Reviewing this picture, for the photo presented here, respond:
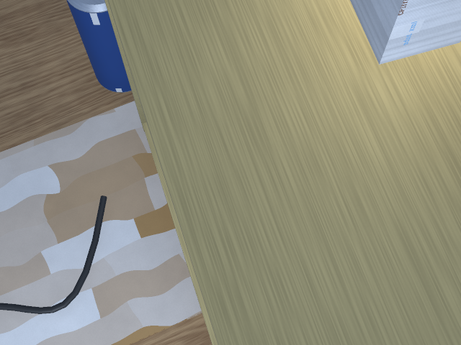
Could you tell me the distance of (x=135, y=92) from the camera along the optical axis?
0.541m

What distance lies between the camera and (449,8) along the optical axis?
26.7cm

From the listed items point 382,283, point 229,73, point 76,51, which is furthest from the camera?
point 76,51

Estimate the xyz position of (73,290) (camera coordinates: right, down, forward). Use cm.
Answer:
(-13.1, 9.9, 54.7)

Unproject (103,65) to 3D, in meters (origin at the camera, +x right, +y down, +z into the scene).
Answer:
(-0.112, -0.095, 0.578)

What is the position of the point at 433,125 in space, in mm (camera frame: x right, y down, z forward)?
(88, -20, 283)

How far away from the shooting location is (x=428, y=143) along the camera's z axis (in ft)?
0.919

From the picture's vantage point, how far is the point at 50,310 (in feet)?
1.774

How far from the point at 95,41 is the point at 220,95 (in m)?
0.285

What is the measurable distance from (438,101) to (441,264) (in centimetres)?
7.4

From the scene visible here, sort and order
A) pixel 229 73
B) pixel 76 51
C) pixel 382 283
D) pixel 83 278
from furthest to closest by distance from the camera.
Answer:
pixel 76 51 > pixel 83 278 > pixel 229 73 > pixel 382 283

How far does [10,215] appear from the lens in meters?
0.578

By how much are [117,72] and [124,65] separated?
9.1 centimetres

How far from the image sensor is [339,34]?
11.86 inches

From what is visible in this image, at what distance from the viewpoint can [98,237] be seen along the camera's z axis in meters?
0.565

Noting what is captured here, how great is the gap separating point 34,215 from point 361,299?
394 millimetres

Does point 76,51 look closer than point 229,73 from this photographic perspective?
No

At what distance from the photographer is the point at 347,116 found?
0.936 ft

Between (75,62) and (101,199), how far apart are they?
15.0cm

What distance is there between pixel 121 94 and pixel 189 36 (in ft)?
1.099

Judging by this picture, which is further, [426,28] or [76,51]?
[76,51]

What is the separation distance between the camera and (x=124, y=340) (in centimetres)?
53.6
